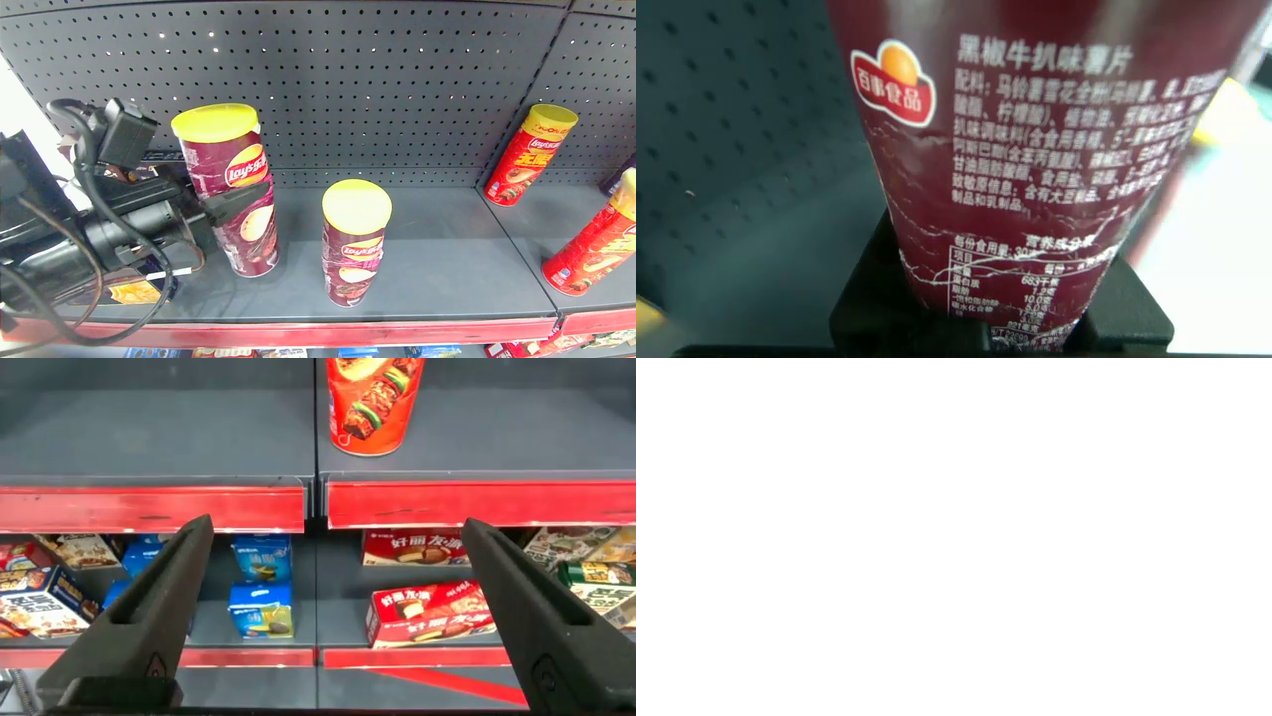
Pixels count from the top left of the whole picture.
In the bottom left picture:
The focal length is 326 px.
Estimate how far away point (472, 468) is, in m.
0.293
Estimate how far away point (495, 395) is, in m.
0.357
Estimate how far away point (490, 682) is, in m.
0.759
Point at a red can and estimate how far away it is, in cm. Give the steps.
Pixel: (375, 403)
Endpoints: (331, 407), (412, 407)
Apparent span = 412 - 331 = 81 px
Real span ≈ 7.1 cm
Depth = focal length × real span / apparent span = 326 × 7.1 / 81 = 28.6 cm
